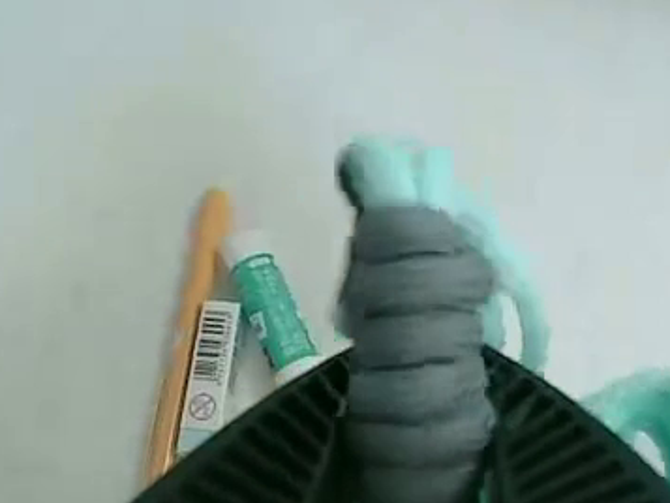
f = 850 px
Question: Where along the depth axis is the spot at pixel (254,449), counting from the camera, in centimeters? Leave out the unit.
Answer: 10.9

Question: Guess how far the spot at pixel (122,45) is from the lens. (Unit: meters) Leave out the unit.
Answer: 0.402

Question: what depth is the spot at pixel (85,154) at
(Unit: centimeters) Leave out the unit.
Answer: 38.3

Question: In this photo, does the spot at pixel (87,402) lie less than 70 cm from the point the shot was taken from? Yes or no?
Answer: yes

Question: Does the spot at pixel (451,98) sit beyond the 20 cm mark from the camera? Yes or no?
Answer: yes

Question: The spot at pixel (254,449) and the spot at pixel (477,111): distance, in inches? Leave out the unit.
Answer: 11.5

